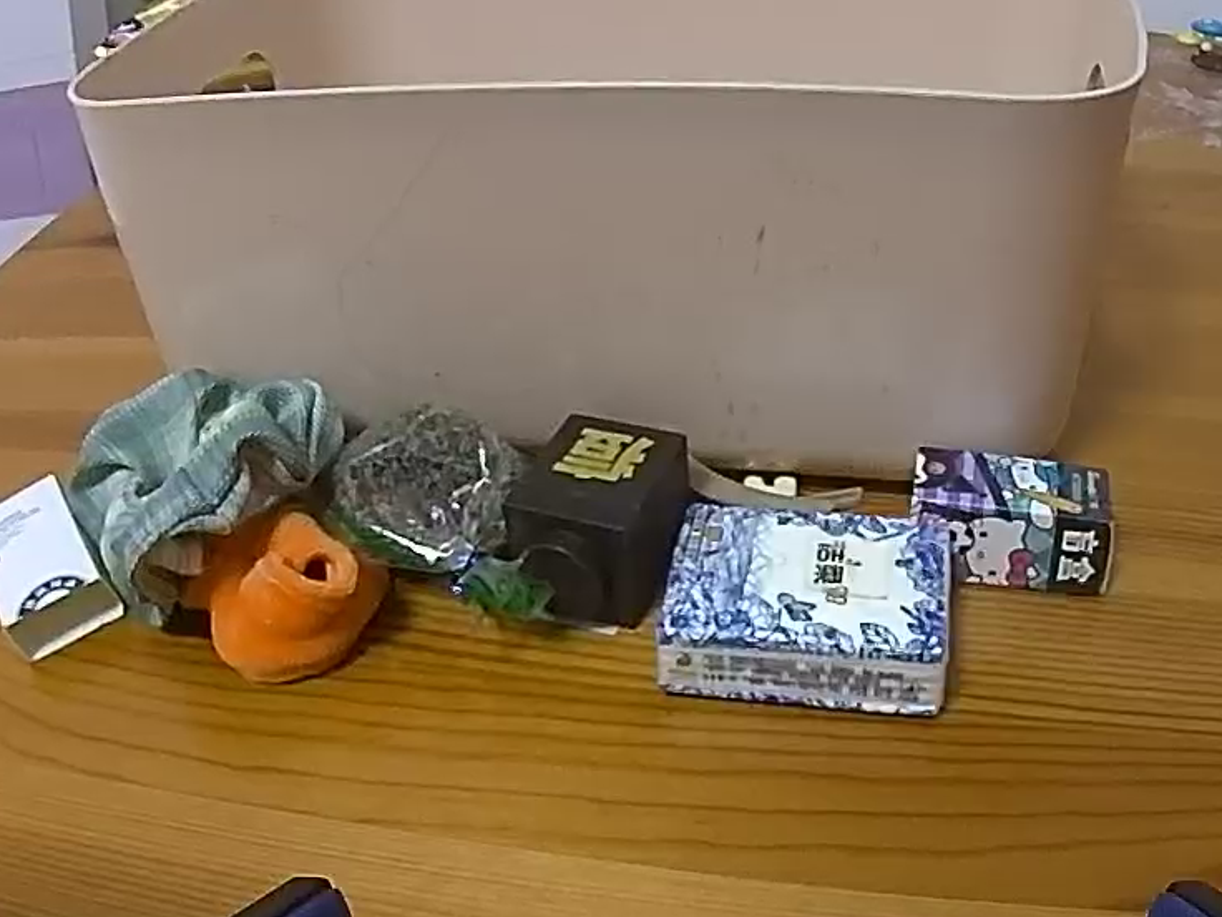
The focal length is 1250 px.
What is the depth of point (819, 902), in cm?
24.1
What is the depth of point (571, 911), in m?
0.240
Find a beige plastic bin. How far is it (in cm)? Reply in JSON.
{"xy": [769, 185], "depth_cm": 26.4}
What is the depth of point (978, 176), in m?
0.259
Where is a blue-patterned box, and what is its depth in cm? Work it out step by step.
Pixel: (777, 603)
Edges: (663, 597), (946, 619)
Apparent size = sqrt((946 - 663)^2 + (619 - 597)^2) = 284 px
Physical size ≈ 6.2 cm
Depth = focal length * physical size / apparent size = 1250 * 6.2 / 284 = 27.3 cm
